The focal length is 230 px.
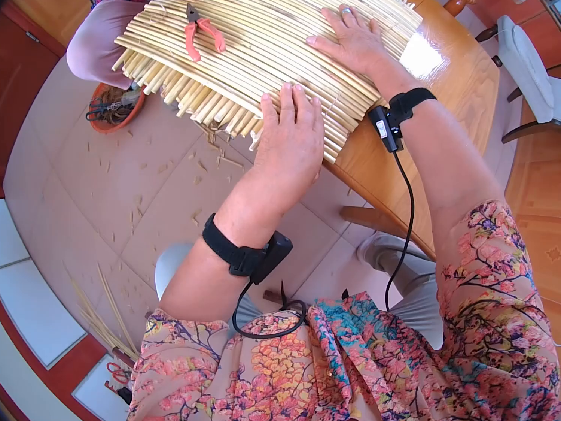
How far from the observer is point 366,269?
2.404 ft

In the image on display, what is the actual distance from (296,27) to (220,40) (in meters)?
0.122

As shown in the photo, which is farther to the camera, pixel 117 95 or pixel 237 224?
pixel 117 95

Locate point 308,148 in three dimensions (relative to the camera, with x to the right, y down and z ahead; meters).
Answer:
(0.030, -0.066, 0.239)

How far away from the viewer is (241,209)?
0.223 metres

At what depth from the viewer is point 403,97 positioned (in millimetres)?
225

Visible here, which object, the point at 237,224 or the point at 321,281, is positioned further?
the point at 321,281

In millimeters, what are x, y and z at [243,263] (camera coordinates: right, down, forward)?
(-39, 57, 238)

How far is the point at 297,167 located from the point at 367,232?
0.638 meters

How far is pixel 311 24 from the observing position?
277 mm

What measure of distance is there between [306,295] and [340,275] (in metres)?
0.141

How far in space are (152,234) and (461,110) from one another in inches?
37.53

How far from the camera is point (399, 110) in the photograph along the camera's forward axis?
0.234m

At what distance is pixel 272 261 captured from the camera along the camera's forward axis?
11.35 inches

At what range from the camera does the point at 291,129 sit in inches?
9.48

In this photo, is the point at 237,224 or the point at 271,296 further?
the point at 271,296

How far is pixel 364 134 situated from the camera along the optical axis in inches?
12.23

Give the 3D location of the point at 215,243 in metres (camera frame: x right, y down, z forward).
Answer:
(-0.068, 0.034, 0.234)

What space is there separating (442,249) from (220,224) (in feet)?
0.763

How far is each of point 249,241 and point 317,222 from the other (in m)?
0.736

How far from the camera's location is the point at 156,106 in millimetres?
694
